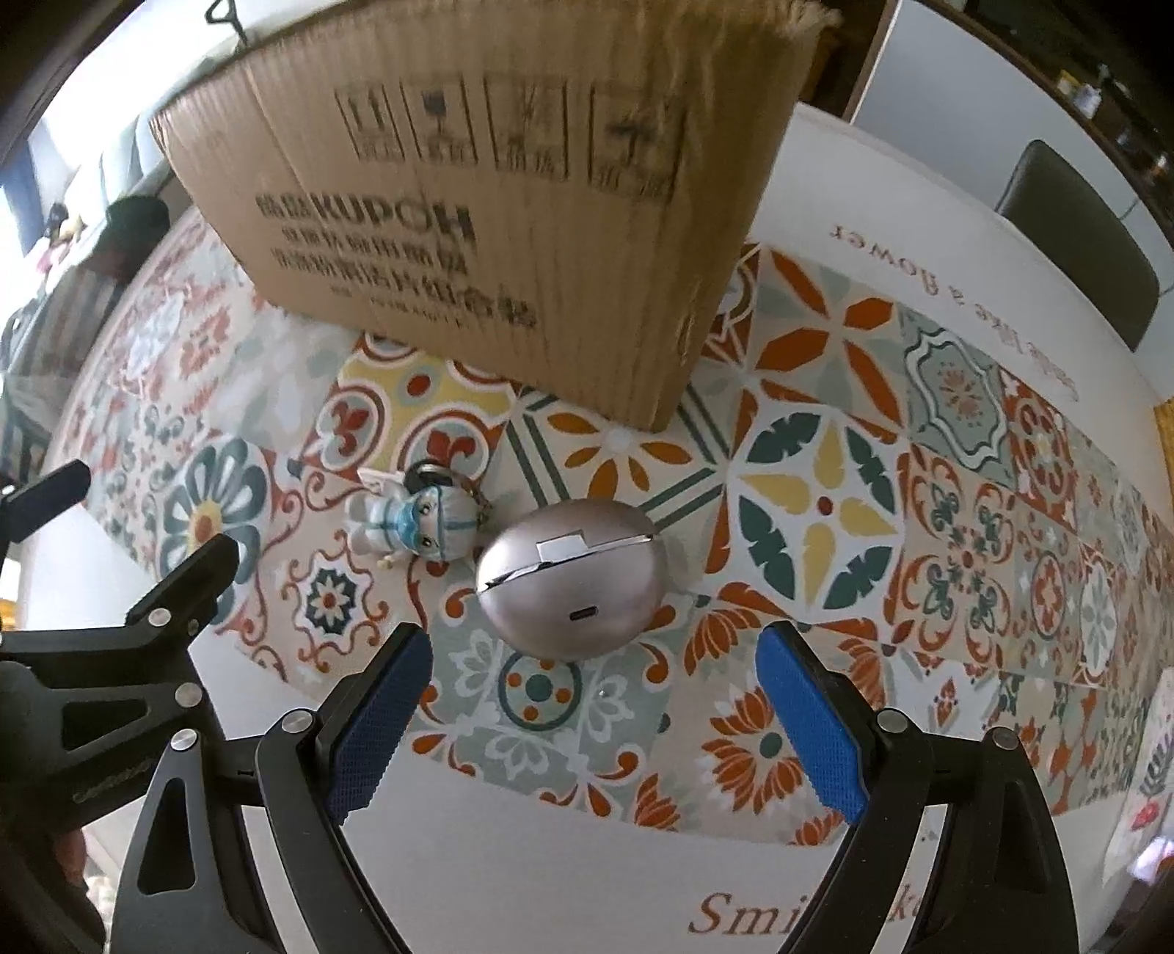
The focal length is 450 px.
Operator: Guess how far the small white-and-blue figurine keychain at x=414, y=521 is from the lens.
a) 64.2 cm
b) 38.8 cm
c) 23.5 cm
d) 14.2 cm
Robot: d)
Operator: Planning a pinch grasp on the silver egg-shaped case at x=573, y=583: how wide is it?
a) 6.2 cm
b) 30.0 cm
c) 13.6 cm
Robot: a)
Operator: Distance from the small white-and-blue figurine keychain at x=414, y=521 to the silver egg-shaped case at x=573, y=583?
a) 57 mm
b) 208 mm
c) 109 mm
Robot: a)
